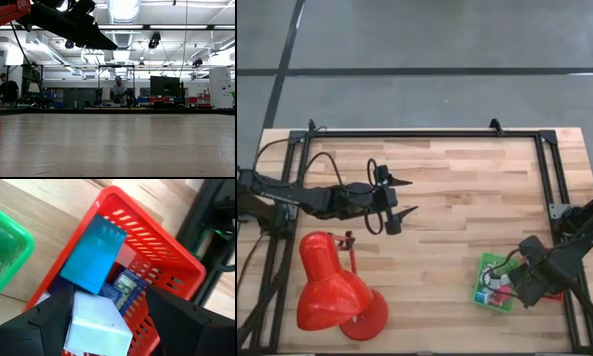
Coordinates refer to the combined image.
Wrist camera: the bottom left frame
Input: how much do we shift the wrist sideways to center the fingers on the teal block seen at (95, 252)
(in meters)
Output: left: 0.014 m
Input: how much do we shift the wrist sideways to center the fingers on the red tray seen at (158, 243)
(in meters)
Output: right: 0.039 m
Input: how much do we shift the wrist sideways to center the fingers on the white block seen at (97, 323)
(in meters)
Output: left: 0.011 m
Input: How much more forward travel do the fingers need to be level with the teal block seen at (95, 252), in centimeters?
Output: about 3.0 cm
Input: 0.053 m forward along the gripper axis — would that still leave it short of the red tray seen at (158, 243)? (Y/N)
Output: N
